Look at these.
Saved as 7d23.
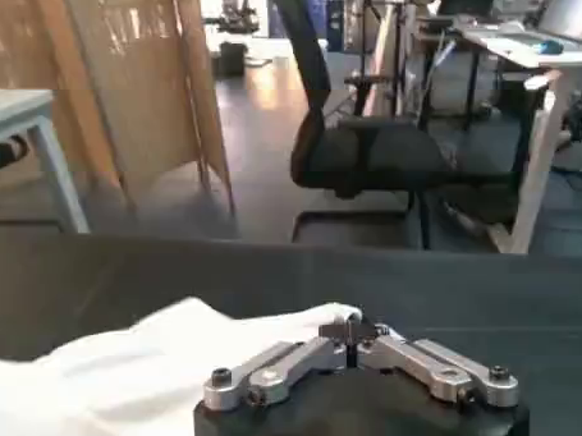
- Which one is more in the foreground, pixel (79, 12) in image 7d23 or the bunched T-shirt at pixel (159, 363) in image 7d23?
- The bunched T-shirt at pixel (159, 363) in image 7d23.
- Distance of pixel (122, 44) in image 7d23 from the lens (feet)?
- 6.7 feet.
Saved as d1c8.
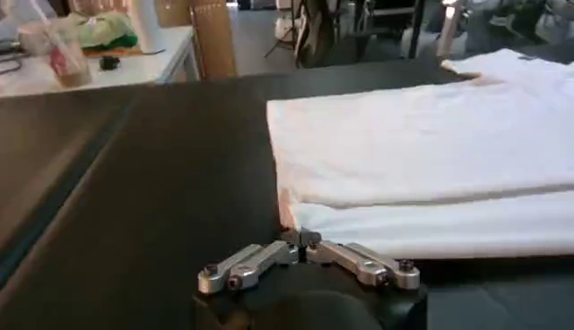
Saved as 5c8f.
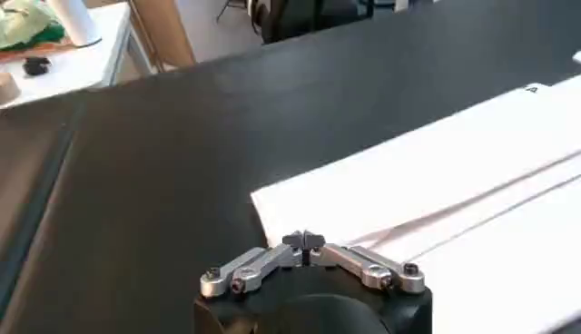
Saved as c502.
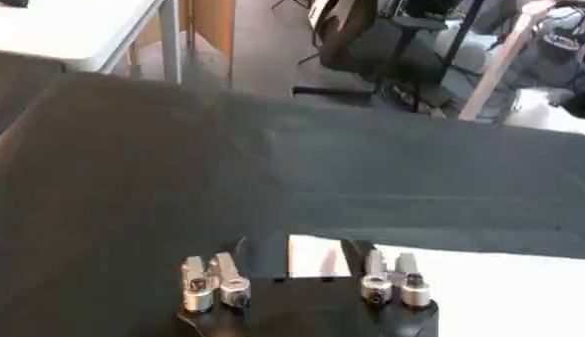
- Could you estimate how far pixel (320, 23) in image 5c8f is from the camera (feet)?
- 5.0 feet.
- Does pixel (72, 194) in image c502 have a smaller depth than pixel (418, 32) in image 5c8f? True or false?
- True.
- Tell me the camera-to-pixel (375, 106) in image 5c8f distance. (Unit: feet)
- 1.3 feet.
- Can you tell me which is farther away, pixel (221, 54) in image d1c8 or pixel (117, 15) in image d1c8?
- Pixel (221, 54) in image d1c8.
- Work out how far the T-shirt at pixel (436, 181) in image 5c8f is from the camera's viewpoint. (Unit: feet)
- 0.9 feet.
